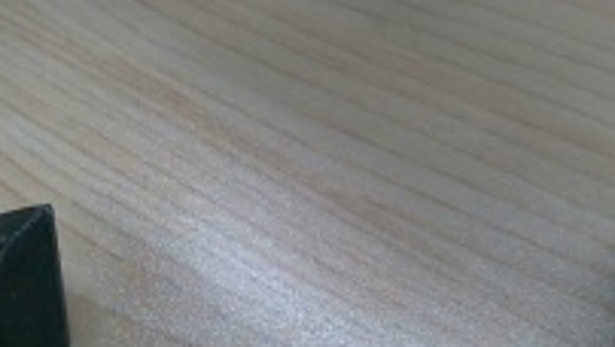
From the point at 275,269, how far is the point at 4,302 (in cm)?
4.1

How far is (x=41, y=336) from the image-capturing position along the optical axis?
7.9cm

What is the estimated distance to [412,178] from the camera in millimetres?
108

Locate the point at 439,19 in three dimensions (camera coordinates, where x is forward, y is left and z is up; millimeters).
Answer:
(124, -25, 29)

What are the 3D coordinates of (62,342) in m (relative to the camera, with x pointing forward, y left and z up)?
(0.094, 0.035, -0.024)

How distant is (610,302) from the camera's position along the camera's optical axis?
0.320ft

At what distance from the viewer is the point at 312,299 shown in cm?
9.9

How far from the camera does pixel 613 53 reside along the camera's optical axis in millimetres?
120

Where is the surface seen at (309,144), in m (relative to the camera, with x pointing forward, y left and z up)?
(0.112, 0.000, 0.005)

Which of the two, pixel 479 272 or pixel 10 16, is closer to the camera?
pixel 479 272

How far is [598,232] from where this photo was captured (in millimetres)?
103

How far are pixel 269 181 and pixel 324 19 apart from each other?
3.5cm

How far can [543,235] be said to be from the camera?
10.3 centimetres

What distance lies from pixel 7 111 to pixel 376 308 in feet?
0.237

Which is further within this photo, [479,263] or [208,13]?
[208,13]

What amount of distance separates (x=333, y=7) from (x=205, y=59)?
26 millimetres

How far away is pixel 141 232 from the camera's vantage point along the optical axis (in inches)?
4.13

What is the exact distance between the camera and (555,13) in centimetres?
12.5

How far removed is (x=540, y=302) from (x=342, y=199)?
0.034 metres

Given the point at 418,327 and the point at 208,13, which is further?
the point at 208,13

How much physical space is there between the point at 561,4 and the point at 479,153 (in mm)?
38
